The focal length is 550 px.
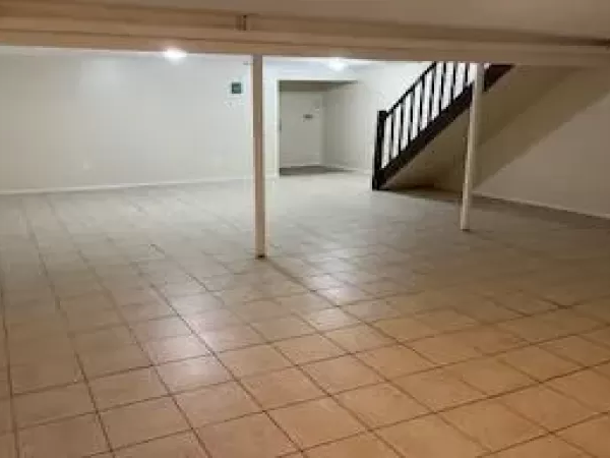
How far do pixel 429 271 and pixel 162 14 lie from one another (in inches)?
108

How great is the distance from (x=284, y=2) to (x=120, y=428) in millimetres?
2322

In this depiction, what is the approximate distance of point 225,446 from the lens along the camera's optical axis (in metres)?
2.13

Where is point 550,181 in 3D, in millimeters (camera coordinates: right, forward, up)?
(3080, 7007, 594)

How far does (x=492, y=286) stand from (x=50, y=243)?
158 inches

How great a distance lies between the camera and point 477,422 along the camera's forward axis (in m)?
2.33

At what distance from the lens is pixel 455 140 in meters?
7.39

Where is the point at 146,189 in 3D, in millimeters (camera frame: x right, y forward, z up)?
(-2477, 8456, 613)

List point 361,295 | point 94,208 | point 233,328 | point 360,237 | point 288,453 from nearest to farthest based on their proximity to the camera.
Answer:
1. point 288,453
2. point 233,328
3. point 361,295
4. point 360,237
5. point 94,208

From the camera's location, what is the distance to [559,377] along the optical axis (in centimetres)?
274

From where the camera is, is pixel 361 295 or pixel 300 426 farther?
pixel 361 295

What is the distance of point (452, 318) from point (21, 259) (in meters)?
3.61

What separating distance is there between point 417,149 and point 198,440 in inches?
231

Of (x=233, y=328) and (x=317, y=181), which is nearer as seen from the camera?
(x=233, y=328)

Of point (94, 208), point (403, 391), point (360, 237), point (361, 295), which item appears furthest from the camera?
point (94, 208)

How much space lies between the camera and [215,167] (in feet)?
30.4

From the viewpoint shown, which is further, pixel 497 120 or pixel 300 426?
pixel 497 120

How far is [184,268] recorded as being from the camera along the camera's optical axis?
14.6 ft

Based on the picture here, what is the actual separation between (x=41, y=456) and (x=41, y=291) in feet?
6.78

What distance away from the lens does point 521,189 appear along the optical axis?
741 cm

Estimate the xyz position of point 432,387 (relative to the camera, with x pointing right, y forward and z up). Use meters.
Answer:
(0.60, 2.61, -0.75)

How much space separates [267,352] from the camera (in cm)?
295

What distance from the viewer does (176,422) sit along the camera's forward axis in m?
2.28
